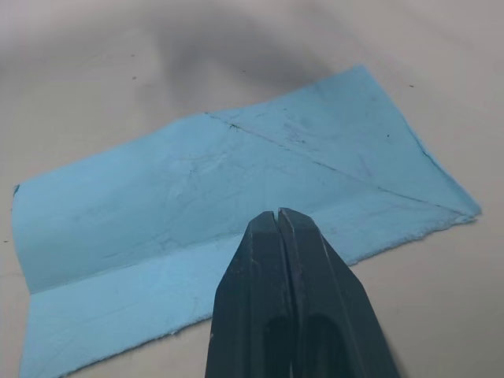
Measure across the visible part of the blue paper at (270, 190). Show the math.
Physical size ≈ 14.8 cm
Edges: (27, 282), (415, 136)
Size in the image = √((415 − 27)² + (282 − 136)²) = 415 px
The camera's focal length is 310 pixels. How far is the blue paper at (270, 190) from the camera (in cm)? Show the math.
Distance from the camera = focal length × physical size / size in the image = 310 × 14.8 / 415 = 11.1 cm
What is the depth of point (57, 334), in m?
0.09
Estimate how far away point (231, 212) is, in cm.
10.9
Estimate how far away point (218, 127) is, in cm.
12.9
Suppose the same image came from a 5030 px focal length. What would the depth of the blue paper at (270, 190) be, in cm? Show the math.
Distance from the camera = focal length × physical size / size in the image = 5030 × 14.8 / 415 = 179.4 cm
